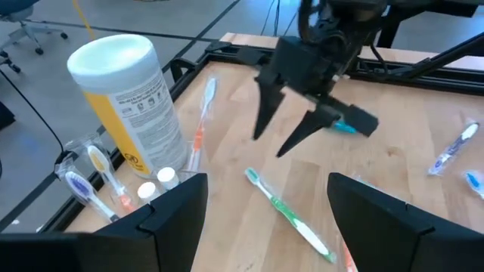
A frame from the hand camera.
Which way does the white canister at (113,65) have to go in the picture to reach the white cap at (148,193)? Up or down?
down
With the gripper camera fixed, should the white canister be shifted right or left to centre it horizontally?
right
Is the width of the white canister over 20 centimeters? True or false?
false
left or right: which way should the white cap at (148,193) move to be centred horizontally in the shot?
right
